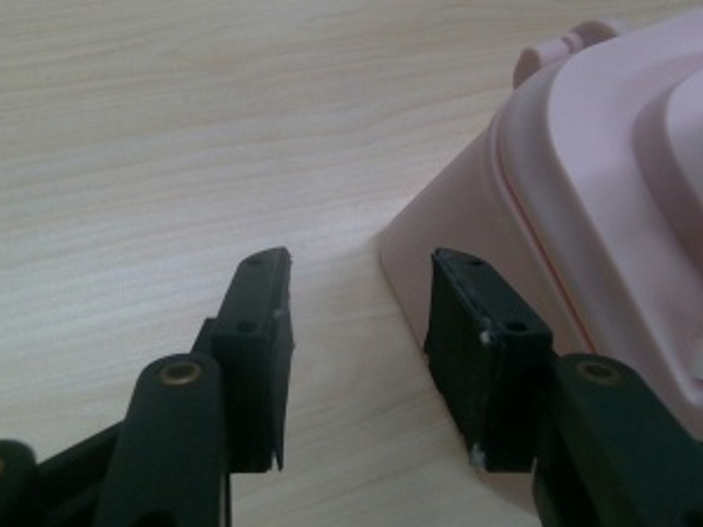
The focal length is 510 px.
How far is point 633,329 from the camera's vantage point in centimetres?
13.6

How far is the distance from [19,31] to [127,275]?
13.4 centimetres

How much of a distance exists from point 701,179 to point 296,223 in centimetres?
16.5

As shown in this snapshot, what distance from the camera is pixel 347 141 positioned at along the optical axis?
26.7 cm

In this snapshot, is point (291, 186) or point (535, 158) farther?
point (291, 186)

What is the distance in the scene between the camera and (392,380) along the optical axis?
0.822 ft

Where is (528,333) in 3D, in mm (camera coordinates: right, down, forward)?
(25, 10, 76)

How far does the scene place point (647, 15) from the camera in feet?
1.094

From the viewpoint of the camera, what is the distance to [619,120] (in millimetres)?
145

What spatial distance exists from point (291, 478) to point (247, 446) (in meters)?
0.166

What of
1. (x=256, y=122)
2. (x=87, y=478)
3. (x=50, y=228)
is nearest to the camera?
(x=87, y=478)

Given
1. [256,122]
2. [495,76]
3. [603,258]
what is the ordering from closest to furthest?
[603,258]
[256,122]
[495,76]

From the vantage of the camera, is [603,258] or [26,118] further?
[26,118]

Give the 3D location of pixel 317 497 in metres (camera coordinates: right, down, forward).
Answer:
(-0.016, 0.107, 0.232)

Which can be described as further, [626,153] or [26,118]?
[26,118]

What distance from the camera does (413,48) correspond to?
0.944ft

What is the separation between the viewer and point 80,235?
0.226 m

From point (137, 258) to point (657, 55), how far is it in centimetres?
21.2

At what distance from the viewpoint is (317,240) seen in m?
0.254

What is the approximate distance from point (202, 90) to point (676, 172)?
208 millimetres

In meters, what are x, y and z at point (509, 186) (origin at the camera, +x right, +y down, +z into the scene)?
(0.045, -0.022, 0.150)

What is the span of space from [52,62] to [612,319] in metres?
0.262

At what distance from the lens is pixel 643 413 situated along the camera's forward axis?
6.5cm
